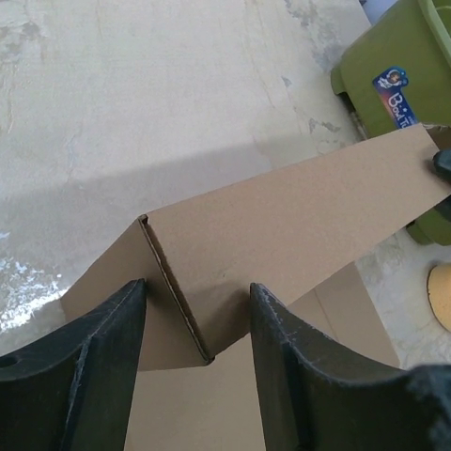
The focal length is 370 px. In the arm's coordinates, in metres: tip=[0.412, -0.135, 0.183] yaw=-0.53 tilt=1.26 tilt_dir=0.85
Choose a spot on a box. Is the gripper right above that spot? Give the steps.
Box: at (198, 249)
Going straight down, the gripper lands at: (196, 288)
Error right in the image ≈ -0.004 m
Error up in the image ≈ 0.014 m
Image right, in the arm's axes = (cos(yaw), sin(yaw)) = (cos(-0.53), sin(-0.53)) = (0.863, -0.506)
Image up, in the arm's axes = (-sin(yaw), cos(yaw)) = (0.506, 0.863)
Move = error right × image right + error up × image up = -0.004 × (0.863, -0.506) + 0.014 × (0.506, 0.863) = (0.004, 0.014) m
New position = tip + move = (0.412, -0.135) + (0.004, 0.014) = (0.416, -0.121) m
Distance to move = √(0.004² + 0.014²) = 0.015 m
Lined up (within 0.02 m)? 0.015 < 0.02, so yes
